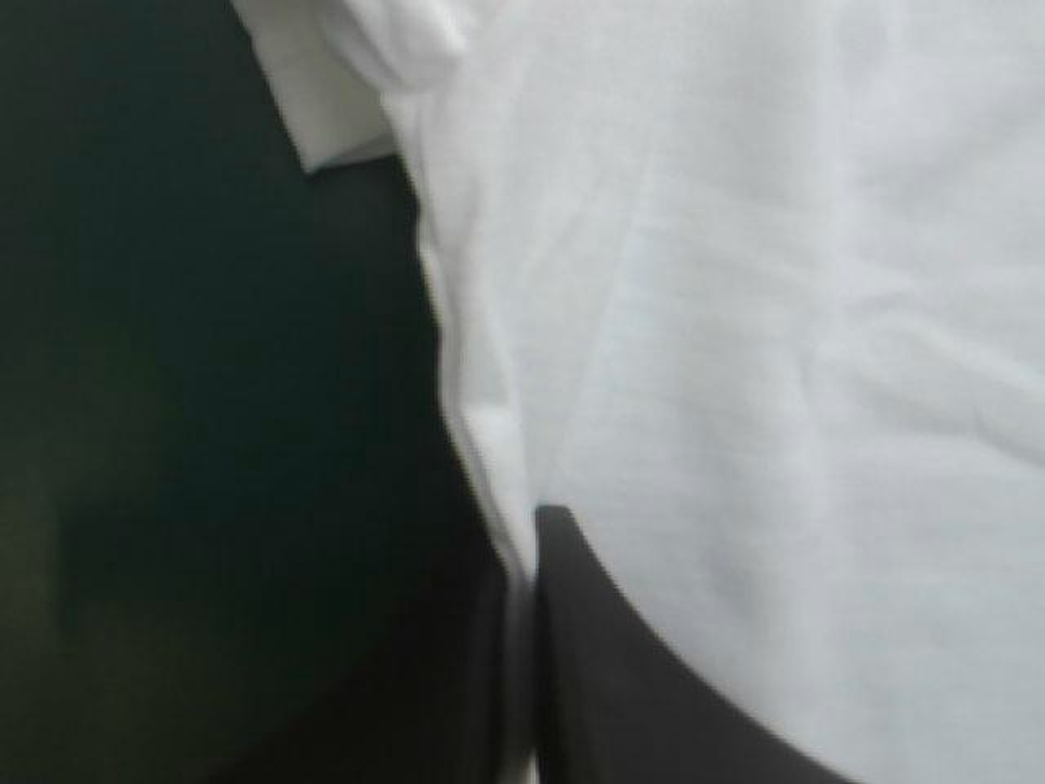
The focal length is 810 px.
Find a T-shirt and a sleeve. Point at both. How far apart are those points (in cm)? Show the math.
T-shirt: at (730, 237), depth ≈ 13.0 cm
Sleeve: at (332, 113), depth ≈ 11.5 cm
Offset across the image ≈ 6.3 cm
Depth offset = 13.0 - 11.5 = 1.5 cm
Straight-line distance = √(offset across the image² + depth offset²) = √(6.3² + 1.5²) = 6.5 cm
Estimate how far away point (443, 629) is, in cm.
8.3
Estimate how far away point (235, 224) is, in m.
0.114
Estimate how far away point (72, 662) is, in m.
0.117
